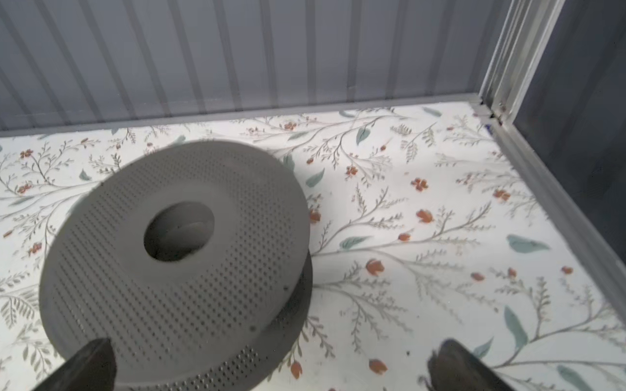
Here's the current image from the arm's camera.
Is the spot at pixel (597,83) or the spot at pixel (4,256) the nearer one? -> spot at pixel (4,256)
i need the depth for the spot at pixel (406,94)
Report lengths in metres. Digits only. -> 0.493
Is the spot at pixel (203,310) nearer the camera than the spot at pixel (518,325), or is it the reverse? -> spot at pixel (203,310)
